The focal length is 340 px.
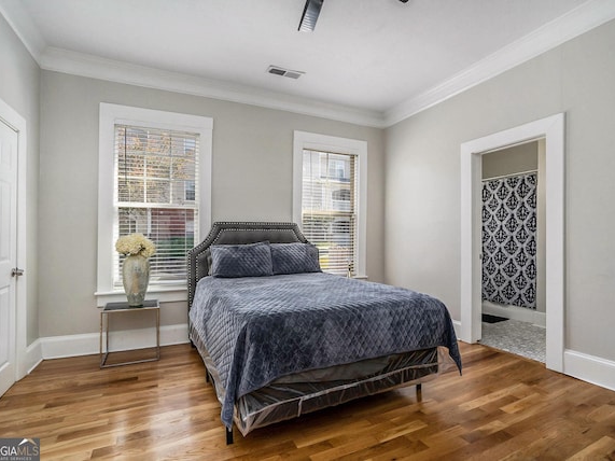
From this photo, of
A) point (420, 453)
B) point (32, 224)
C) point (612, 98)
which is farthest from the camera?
point (32, 224)

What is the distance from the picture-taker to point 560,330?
2.86m

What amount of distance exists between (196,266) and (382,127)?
336 centimetres

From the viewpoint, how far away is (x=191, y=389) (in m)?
2.67

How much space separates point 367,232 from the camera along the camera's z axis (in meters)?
4.99

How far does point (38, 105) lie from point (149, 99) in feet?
3.23

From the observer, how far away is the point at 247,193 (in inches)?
166

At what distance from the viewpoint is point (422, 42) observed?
10.3 feet

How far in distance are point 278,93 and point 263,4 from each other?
1.64m

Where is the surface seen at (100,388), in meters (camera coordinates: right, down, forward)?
(-1.62, 1.24, 2.71)

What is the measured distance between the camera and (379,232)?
5.10 metres

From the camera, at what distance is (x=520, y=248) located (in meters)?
4.75

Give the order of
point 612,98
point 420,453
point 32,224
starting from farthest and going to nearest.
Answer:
1. point 32,224
2. point 612,98
3. point 420,453

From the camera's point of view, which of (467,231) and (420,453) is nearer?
(420,453)

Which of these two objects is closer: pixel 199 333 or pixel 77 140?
pixel 199 333

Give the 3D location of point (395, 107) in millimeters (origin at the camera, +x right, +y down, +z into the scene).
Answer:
(1260, -1752, 4787)

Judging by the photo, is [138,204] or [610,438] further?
[138,204]

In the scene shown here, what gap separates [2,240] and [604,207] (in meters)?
4.66

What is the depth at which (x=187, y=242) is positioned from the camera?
3.96 metres

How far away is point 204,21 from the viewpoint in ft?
9.47

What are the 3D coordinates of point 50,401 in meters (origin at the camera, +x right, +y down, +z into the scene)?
(-1.85, 1.23, 2.49)

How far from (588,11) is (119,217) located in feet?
15.3

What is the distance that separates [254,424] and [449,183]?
3345 mm
